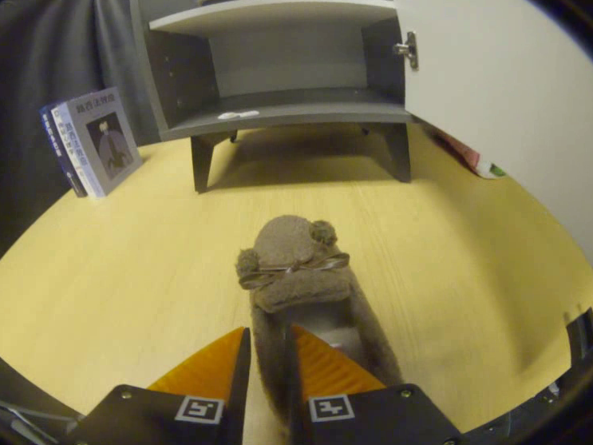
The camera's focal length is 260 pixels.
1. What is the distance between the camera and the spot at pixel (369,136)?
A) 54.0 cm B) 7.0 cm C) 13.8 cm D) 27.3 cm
A
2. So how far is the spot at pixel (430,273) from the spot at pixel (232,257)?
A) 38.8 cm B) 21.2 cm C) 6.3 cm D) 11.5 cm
B
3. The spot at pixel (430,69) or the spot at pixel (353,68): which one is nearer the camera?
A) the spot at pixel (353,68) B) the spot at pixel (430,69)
B
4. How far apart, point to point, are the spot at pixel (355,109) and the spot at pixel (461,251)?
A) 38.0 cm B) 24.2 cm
B
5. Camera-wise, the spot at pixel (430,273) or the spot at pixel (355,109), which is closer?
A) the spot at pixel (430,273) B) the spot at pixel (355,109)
A
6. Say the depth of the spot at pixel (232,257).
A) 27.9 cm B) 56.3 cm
A
